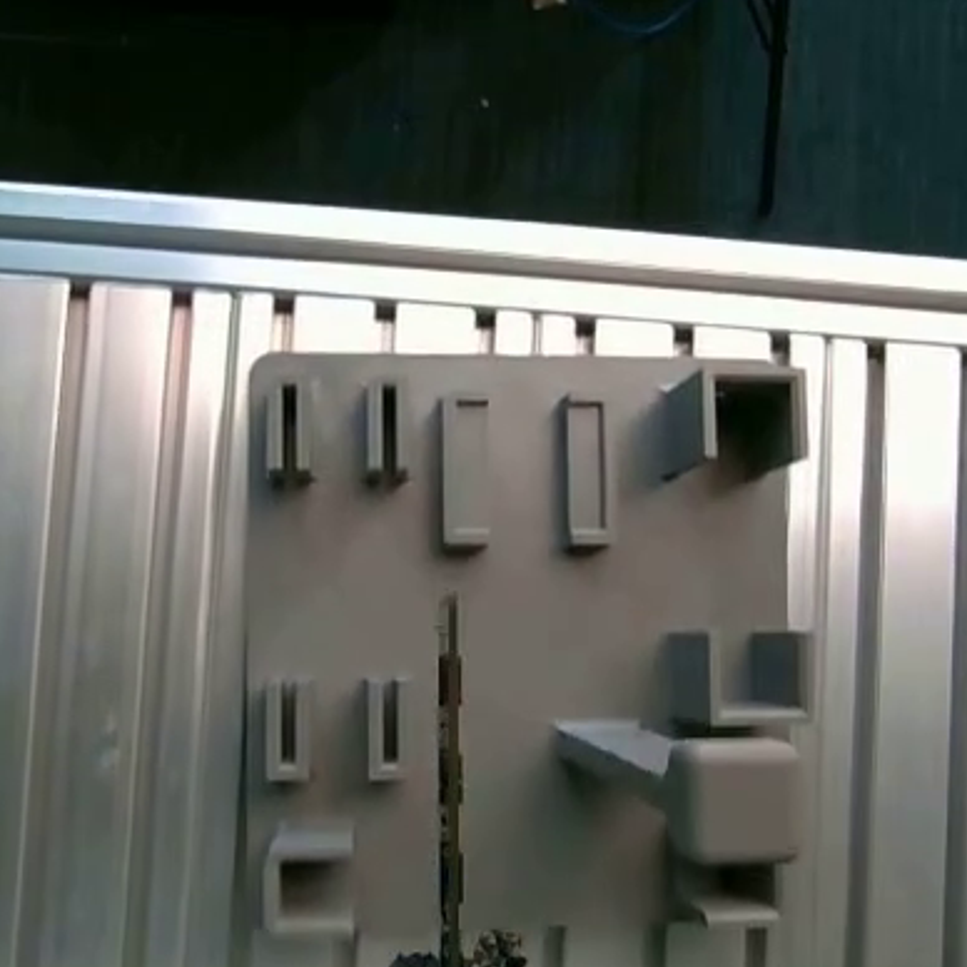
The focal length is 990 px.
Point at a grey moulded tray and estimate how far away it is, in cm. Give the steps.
Pixel: (596, 502)
Opposite edges: (525, 360), (525, 925)
Size in the image = 925 - 360 = 565 px
Real size ~ 21.4 cm
Distance = focal length * real size / size in the image = 990 * 21.4 / 565 = 37.5 cm
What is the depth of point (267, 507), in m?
0.371
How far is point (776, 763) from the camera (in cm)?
23.7
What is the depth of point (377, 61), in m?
1.194
